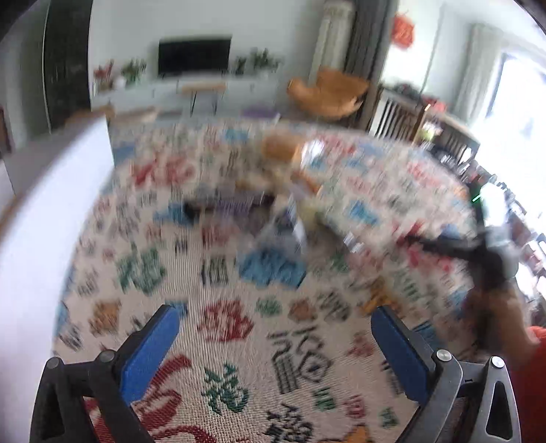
what is distance of pixel 276,334 to the camera
Report lengths in m. Number only.
0.179
what is distance of pixel 118,242 to the camera
Report lengths in m. Number only.
0.225
what is distance of pixel 406,384 to the camera
Report lengths in m. Number only.
0.058
what is distance of pixel 128,186 to the camera
Report lengths in m. Number only.
0.308
what is distance of pixel 398,332 to the camera
Report lengths in m. Number only.
0.074
what is distance of pixel 339,196 to the camera
Report lengths in m. Number only.
0.357
Depth of pixel 278,58 from the viewer in m? Number only.
2.284
